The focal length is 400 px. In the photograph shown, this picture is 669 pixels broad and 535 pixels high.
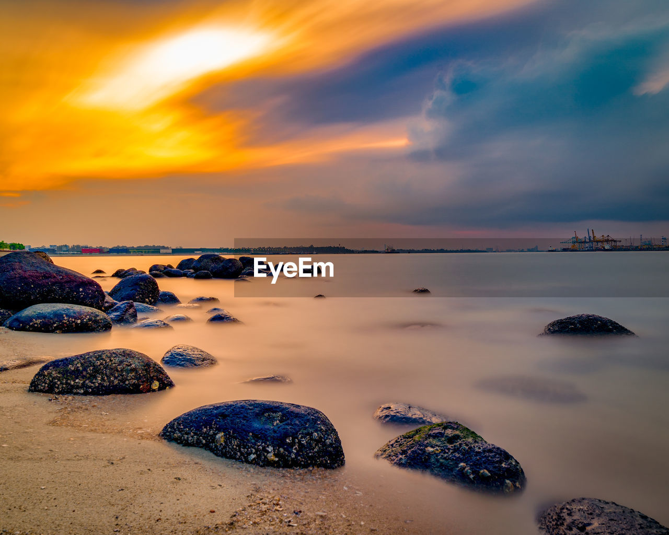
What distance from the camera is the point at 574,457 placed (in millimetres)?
4273

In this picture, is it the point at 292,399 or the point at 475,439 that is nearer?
the point at 475,439

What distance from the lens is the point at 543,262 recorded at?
6706 centimetres

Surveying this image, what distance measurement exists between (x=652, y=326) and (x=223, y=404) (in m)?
13.3

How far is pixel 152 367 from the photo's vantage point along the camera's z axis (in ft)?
17.0

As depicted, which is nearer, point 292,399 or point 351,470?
point 351,470

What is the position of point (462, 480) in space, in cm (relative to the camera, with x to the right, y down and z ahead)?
(108, 180, 339)

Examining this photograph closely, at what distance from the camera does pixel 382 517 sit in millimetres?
2834

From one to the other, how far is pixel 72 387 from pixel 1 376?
4.08ft

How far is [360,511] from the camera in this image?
2.86m

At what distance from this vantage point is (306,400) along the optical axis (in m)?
5.72

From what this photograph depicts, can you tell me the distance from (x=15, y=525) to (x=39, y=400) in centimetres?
247

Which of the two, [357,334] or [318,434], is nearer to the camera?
[318,434]

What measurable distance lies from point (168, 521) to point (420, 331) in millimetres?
10195

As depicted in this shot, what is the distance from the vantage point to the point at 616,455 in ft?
14.4

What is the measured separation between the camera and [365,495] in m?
3.14

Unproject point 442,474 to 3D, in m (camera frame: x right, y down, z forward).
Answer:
(0.93, 1.79, 3.46)

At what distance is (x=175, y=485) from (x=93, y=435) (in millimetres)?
1229

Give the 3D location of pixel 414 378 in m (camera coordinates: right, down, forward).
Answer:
(1.44, 1.99, 7.18)

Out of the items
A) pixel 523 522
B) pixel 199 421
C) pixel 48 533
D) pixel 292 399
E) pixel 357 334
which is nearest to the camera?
pixel 48 533

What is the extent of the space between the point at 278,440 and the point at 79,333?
22.0 feet

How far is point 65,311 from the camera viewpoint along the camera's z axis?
8.25 m

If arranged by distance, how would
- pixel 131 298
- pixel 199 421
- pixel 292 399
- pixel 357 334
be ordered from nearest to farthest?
1. pixel 199 421
2. pixel 292 399
3. pixel 357 334
4. pixel 131 298
